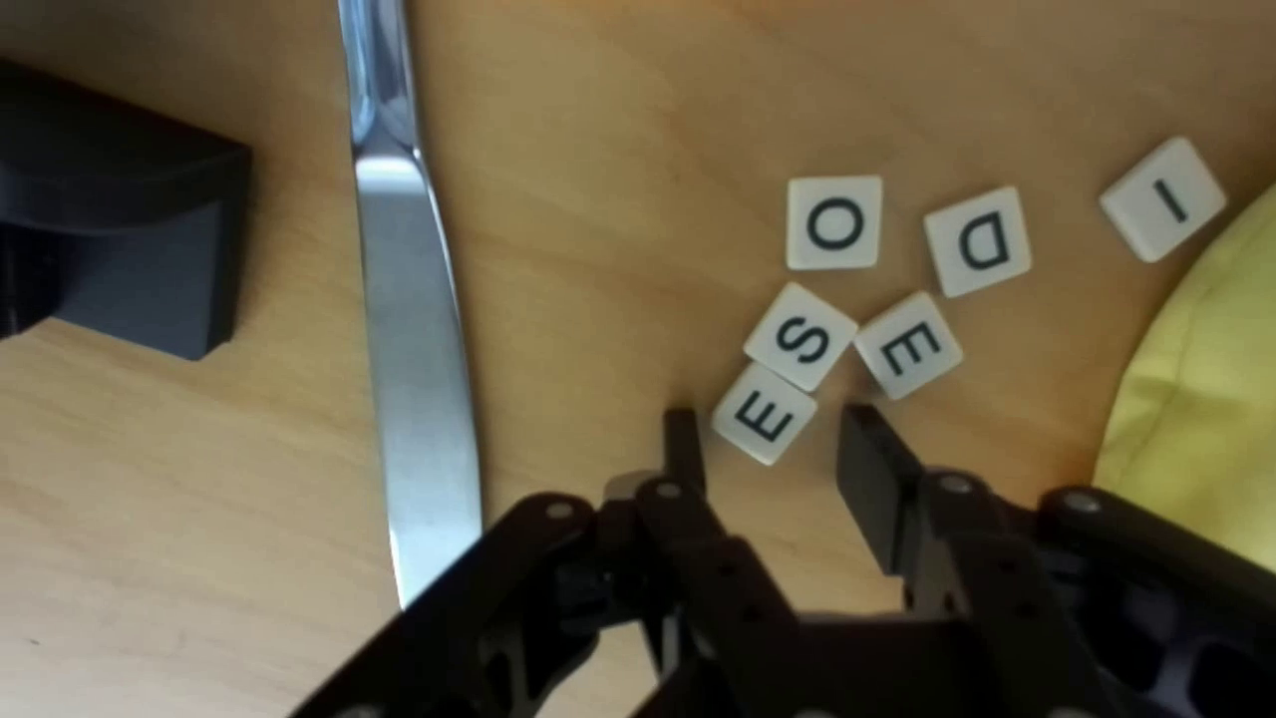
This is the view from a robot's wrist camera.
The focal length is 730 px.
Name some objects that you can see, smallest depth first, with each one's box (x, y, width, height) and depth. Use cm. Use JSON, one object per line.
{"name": "black plastic object", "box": [0, 61, 250, 298], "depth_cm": 11.3}
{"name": "white letter tile", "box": [1101, 138, 125, 124], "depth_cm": 14.9}
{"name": "white letter tile", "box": [787, 176, 95, 94], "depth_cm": 15.0}
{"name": "yellow cloth", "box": [1095, 187, 181, 383], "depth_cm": 15.2}
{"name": "white letter tile", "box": [924, 187, 108, 110], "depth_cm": 15.2}
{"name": "silver butter knife", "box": [339, 0, 143, 607], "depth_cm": 15.7}
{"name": "white letter tile", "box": [744, 282, 113, 110], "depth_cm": 15.8}
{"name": "white letter tile", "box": [855, 292, 109, 108], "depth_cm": 15.9}
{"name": "white letter tile", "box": [712, 363, 104, 103], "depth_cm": 16.4}

